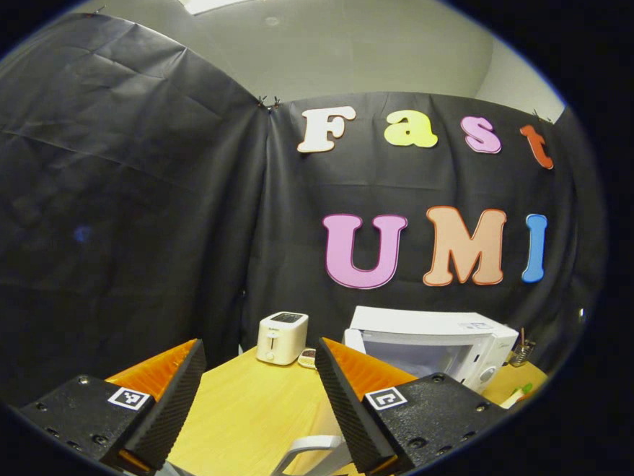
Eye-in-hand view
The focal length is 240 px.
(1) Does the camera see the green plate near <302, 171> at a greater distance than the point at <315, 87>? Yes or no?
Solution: I don't see a green plate.
(2) Which is at a greater distance from the camera, the point at <285, 63> or the table near <247, 407>? Reply in plain English.
Solution: The point at <285, 63> lies farther out.
(3) How far is the point at <135, 306> from me, looking through this camera? Reply in plain English.
Solution: It's about 0.423 metres away.
(4) Give the pixel coordinates of the white toaster.
Solution: <283, 337>
